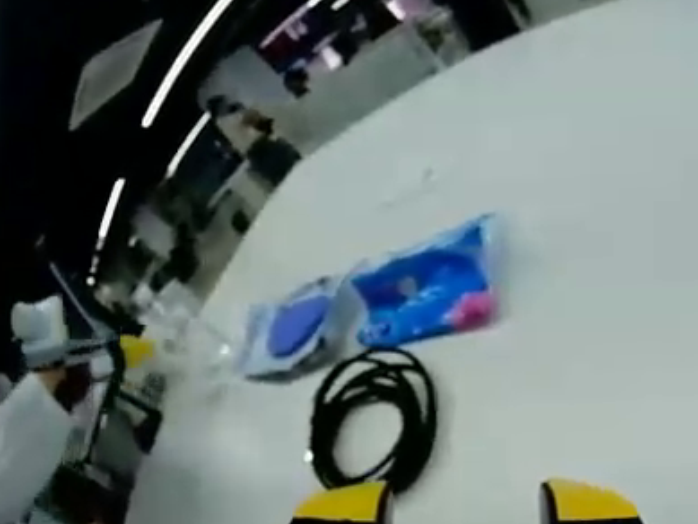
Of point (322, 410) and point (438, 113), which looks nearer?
point (322, 410)

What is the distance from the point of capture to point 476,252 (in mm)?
261

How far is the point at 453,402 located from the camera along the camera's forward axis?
21.9 cm

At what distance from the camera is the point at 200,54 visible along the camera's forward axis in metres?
4.34

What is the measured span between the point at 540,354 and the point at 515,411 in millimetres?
38

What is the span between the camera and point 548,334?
7.84 inches

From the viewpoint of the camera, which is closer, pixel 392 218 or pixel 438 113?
pixel 392 218

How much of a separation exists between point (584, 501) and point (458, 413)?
0.15 m

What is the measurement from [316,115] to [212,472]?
264.2 cm

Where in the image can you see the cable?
(374,415)

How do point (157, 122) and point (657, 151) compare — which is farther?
point (157, 122)

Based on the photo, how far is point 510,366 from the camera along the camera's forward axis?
0.671 feet

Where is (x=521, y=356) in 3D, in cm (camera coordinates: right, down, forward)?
(10.1, 5.6, 20.4)

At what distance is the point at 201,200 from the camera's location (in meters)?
5.08

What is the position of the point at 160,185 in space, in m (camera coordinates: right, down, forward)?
(-2.754, -1.131, 4.911)

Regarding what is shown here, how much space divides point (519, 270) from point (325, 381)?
171 mm

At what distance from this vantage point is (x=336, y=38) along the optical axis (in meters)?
3.38

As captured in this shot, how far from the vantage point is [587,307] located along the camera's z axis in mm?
190
